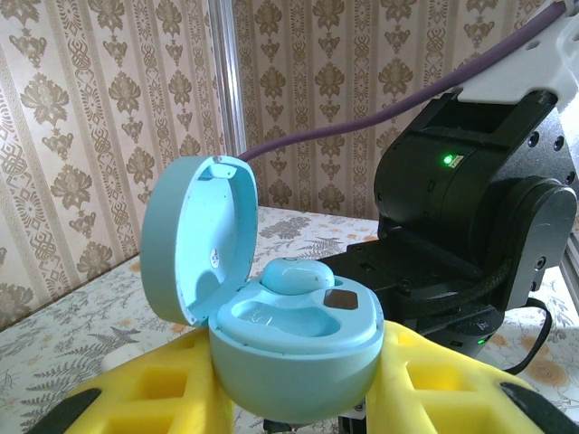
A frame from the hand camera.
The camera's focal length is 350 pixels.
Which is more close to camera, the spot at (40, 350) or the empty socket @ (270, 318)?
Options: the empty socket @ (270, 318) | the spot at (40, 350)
the empty socket @ (270, 318)
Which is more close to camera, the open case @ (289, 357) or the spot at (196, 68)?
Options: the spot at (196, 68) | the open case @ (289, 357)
the open case @ (289, 357)
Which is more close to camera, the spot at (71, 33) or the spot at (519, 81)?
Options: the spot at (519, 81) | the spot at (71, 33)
the spot at (519, 81)
